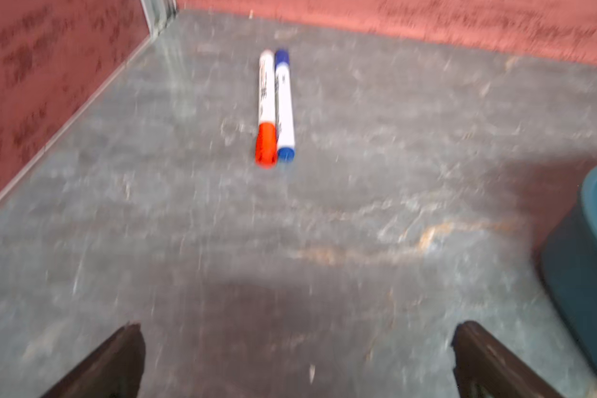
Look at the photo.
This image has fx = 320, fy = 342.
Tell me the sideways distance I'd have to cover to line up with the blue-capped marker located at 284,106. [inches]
Left 0.5 inches.
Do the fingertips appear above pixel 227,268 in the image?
No.
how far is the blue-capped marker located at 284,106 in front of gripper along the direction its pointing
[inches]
8.7 inches.
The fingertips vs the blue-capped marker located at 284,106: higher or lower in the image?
Lower.
